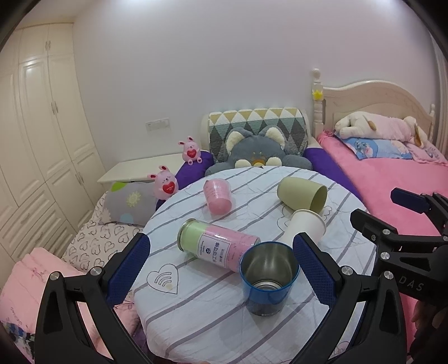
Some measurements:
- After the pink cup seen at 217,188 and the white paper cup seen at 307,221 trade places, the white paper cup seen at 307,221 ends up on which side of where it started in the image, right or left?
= left
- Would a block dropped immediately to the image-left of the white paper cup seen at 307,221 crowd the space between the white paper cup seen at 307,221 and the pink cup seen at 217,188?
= yes
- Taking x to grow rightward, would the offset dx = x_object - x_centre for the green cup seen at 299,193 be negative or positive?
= positive
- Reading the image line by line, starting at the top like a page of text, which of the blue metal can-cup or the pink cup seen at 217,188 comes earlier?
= the pink cup
